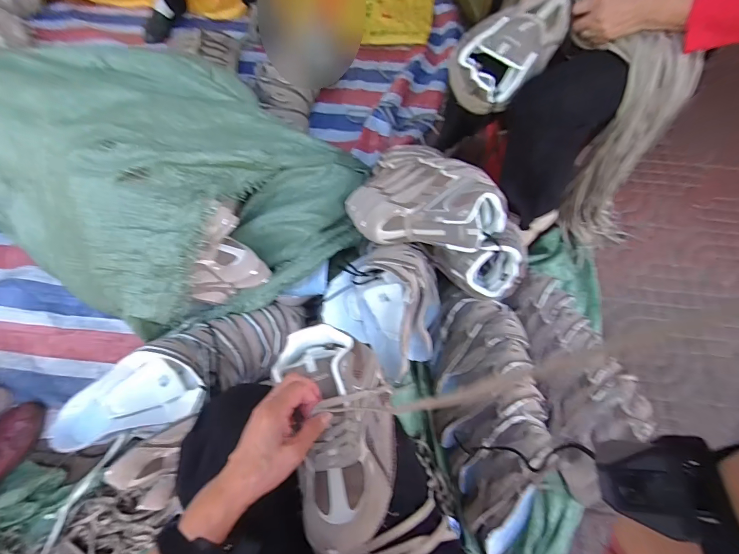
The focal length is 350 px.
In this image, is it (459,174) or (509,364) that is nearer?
(459,174)

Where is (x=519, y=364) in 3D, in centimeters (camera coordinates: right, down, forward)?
(29.5, 17.5, 69.7)

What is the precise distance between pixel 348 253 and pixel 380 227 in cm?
22.7

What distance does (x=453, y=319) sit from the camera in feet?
2.546

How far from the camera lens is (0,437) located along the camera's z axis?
70.1 cm

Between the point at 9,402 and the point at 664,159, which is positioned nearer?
the point at 9,402

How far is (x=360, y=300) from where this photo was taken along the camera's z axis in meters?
0.765

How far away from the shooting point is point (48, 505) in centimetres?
68.3

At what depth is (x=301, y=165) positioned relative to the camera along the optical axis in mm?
806

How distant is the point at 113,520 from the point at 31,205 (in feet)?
2.085

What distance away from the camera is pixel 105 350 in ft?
2.623

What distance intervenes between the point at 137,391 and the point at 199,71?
2.299ft

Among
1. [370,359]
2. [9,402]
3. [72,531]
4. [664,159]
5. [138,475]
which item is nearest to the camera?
[370,359]

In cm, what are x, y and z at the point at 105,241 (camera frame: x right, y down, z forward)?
(-46.4, -6.0, 60.1)

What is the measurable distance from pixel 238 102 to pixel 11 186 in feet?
1.628

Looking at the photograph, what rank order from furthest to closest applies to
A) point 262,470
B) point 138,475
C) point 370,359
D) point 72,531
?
point 72,531 → point 138,475 → point 370,359 → point 262,470

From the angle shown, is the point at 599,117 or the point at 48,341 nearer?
the point at 599,117

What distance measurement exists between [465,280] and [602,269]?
521 mm

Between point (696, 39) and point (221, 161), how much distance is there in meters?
0.833

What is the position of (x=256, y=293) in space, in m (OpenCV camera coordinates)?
(-0.248, 0.038, 0.757)

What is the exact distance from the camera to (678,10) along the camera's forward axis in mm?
563

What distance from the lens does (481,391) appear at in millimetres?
694

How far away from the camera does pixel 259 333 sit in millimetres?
737
